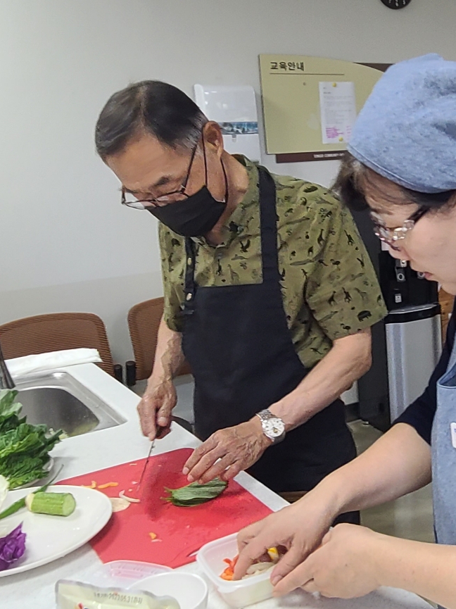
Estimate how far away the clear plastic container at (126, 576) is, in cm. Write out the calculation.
Edge pixels: (79, 571), (168, 571)
Actual size ≈ 13.0 cm
Size in the image = 168 − 79 = 89 px
Focal length ≈ 680 px
Depth = focal length × actual size / size in the image = 680 × 13.0 / 89 = 99.3 cm
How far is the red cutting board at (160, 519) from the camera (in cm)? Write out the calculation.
Edge pixels: (93, 549), (263, 503)
Actual size ≈ 30.5 cm
Size in the image = √((263 − 93)² + (549 − 503)²) = 176 px
Depth = focal length × actual size / size in the image = 680 × 30.5 / 176 = 117.8 cm
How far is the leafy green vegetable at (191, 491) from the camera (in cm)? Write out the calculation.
Edge pixels: (163, 498), (227, 486)
Actual size ≈ 11.9 cm
Size in the image = √((227 − 163)² + (498 − 486)²) = 65 px
Depth = focal length × actual size / size in the image = 680 × 11.9 / 65 = 124.5 cm
